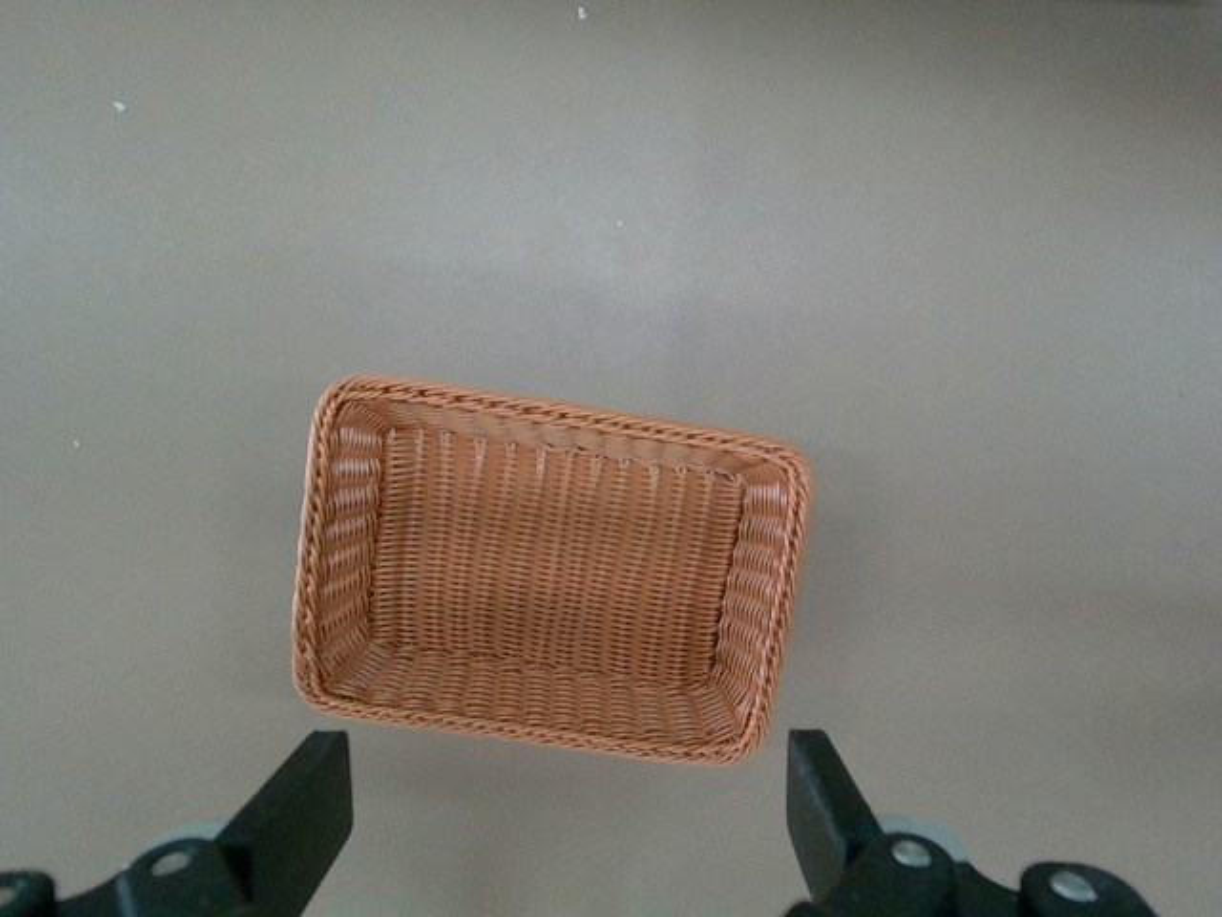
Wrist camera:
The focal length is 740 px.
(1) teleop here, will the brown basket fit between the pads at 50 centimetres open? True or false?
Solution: true
